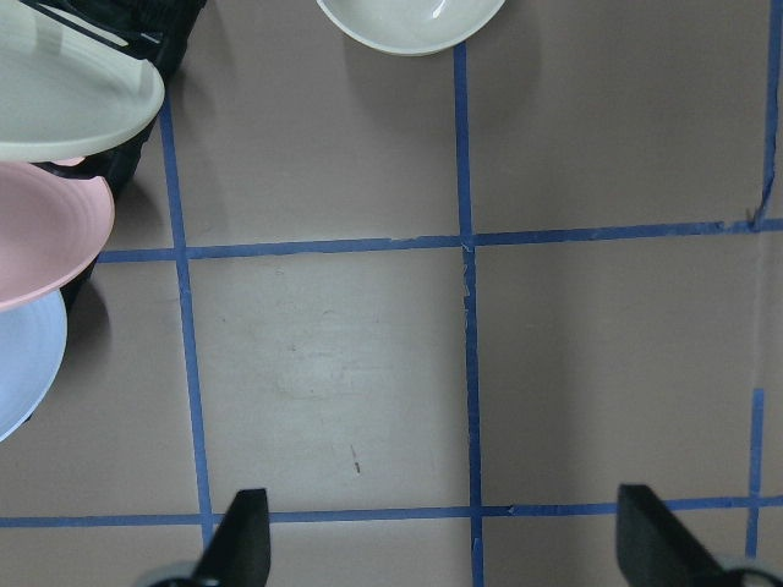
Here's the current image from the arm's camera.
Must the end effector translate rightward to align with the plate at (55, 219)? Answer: nope
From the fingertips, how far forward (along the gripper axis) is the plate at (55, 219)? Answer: 0.282 m more.
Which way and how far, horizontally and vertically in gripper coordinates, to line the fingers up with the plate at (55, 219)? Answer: Shift 0.274 m left and 0.084 m up.
